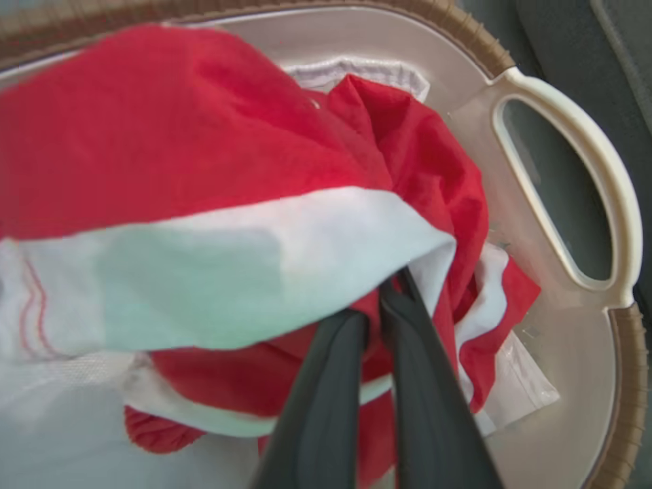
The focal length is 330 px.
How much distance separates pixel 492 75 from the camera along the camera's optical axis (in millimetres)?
131

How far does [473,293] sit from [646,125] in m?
0.21

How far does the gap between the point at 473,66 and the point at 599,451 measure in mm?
173

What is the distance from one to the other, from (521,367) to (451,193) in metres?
0.11

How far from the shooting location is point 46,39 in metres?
0.10

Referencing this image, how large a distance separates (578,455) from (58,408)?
0.23 metres

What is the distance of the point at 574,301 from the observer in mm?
143

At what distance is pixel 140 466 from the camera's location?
159 millimetres

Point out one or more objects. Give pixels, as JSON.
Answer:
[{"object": "clothing", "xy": [170, 136]}]

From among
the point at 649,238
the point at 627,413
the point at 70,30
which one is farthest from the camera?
the point at 649,238

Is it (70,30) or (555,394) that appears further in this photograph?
(555,394)

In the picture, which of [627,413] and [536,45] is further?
[536,45]

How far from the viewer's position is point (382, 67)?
0.15 meters

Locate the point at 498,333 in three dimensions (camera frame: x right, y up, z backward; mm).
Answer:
(80, -42, -147)

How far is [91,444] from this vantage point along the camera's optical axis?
0.16m

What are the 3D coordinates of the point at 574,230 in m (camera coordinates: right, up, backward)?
(0.268, 0.015, -0.324)

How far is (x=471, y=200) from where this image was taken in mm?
129

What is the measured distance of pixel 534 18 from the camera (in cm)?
26.2
